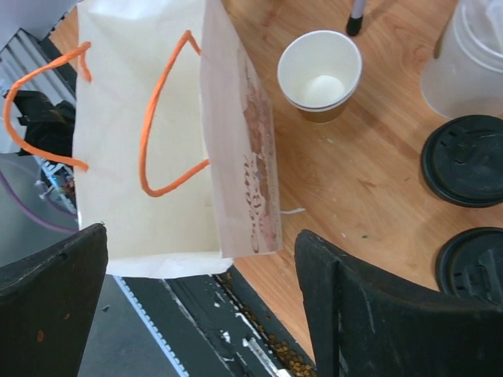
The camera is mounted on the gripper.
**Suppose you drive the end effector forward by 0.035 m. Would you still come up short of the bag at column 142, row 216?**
yes

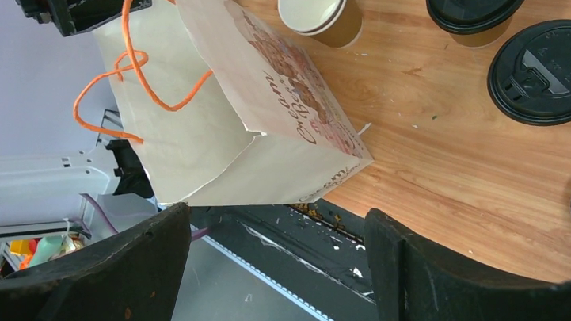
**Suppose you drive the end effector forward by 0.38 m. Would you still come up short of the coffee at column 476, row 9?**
no

